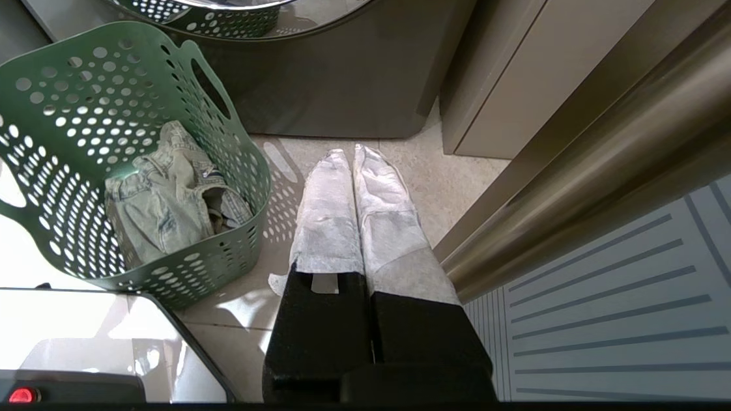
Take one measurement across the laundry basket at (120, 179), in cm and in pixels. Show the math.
Physical size: about 43.9 cm
Edges: (45, 47), (191, 303)
Apparent size = sqrt((191 - 45)^2 + (303 - 47)^2) = 295 px
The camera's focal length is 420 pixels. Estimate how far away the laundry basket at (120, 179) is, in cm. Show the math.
Depth = focal length * physical size / apparent size = 420 * 43.9 / 295 = 62.5 cm
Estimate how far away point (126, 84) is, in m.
0.703
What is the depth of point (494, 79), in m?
0.651
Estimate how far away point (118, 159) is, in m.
0.822
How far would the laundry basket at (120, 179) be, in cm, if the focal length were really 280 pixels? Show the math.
Depth = focal length * physical size / apparent size = 280 * 43.9 / 295 = 41.7 cm
